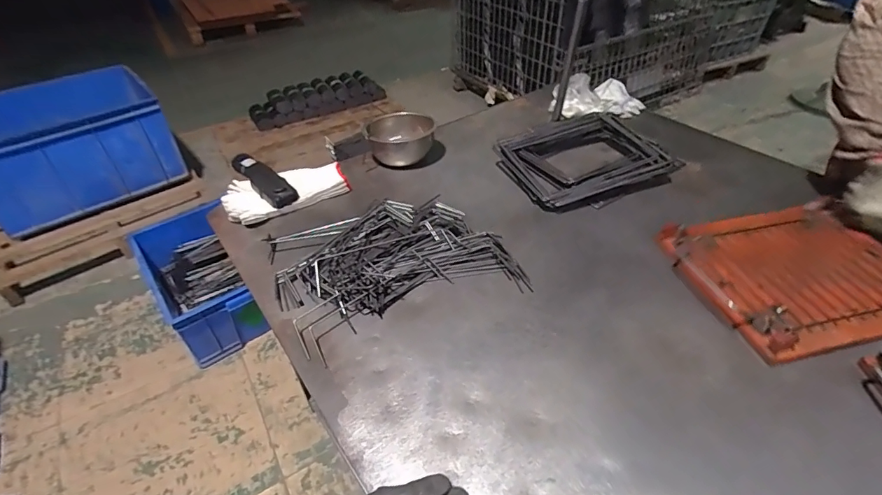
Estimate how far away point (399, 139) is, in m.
0.910
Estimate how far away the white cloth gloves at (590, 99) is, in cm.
108.9
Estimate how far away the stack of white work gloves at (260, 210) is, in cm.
84.3
